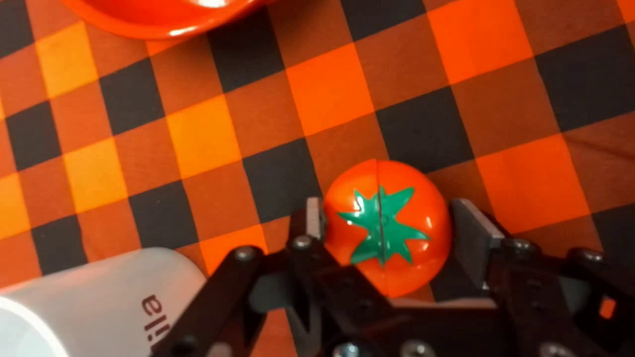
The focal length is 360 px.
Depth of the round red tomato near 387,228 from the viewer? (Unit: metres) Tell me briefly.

The z-distance from the camera to the round red tomato near 387,228 is 0.148 metres.

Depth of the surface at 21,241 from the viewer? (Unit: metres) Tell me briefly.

The z-distance from the camera to the surface at 21,241 is 0.249 metres.

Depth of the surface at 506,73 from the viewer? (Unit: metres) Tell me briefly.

The z-distance from the camera to the surface at 506,73 is 0.182 metres.

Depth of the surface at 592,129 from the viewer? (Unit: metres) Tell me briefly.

The z-distance from the camera to the surface at 592,129 is 0.174 metres.

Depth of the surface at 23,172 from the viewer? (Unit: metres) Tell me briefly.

The z-distance from the camera to the surface at 23,172 is 0.249 metres.

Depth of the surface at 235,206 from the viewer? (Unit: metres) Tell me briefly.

The z-distance from the camera to the surface at 235,206 is 0.215 metres.

